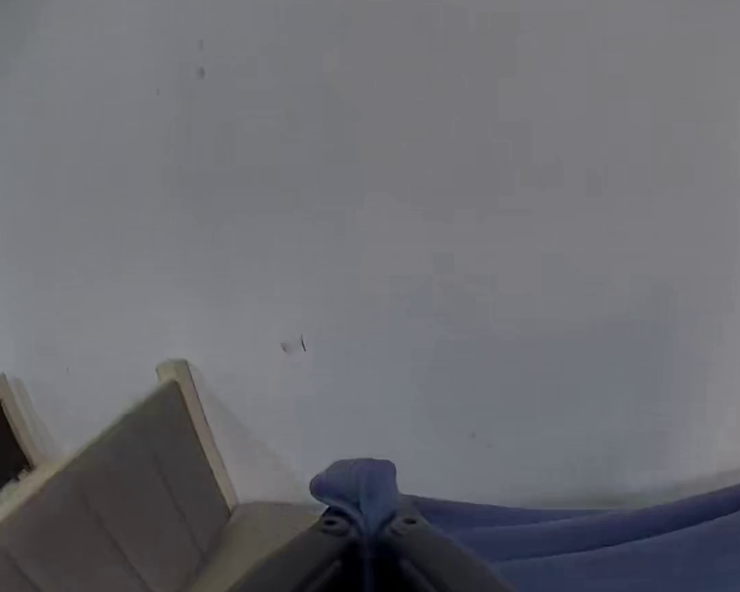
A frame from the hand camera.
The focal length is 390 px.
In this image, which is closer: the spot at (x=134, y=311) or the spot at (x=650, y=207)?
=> The spot at (x=650, y=207).
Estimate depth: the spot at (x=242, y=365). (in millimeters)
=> Approximately 731 mm.
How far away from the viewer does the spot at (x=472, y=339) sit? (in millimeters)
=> Approximately 634 mm.
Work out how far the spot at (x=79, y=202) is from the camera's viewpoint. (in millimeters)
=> Approximately 714 mm.
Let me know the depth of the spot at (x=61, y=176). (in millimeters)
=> Approximately 707 mm.
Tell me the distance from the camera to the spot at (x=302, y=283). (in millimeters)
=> Approximately 665 mm.
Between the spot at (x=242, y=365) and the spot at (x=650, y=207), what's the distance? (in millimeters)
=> Approximately 792 mm.
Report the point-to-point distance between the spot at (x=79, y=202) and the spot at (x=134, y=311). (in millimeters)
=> Approximately 293 mm.
